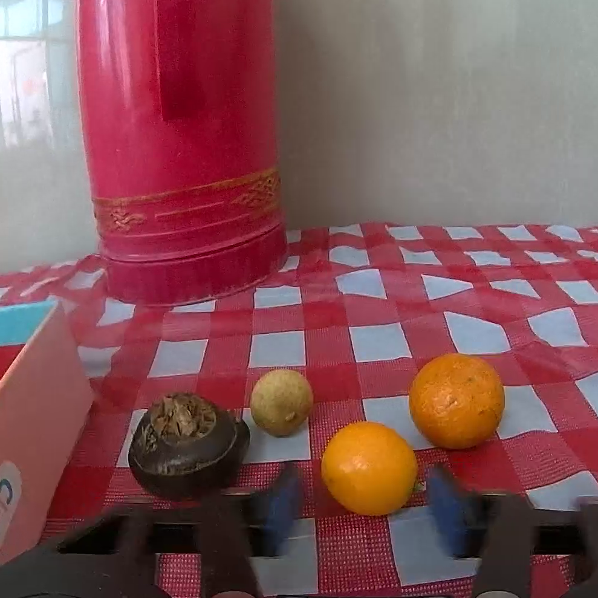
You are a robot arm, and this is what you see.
Coming at the matte skin from the side opposite the dimpled rind: is that the right or left in the camera image?
A. left
B. right
A
In this photo, which way should my eyes move to go from the matte skin to the dimpled rind, right or left?
A. right
B. left
A
